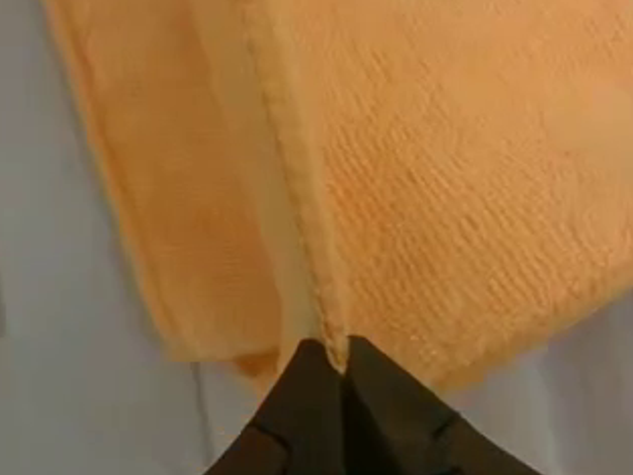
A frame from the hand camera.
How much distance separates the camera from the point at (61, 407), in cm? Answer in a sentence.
From the viewpoint of this photo, the point at (61, 407) is 14.4 centimeters away.
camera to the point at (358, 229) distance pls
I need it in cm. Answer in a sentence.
The point at (358, 229) appears at a camera distance of 14.2 centimeters.
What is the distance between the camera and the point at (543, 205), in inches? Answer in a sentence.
The range from the camera to the point at (543, 205) is 6.0 inches.
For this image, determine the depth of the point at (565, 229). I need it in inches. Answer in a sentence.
The point at (565, 229) sits 5.9 inches from the camera.
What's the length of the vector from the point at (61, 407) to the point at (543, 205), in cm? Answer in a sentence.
The estimated distance from the point at (543, 205) to the point at (61, 407) is 11.8 centimeters.
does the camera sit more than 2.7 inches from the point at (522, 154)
yes
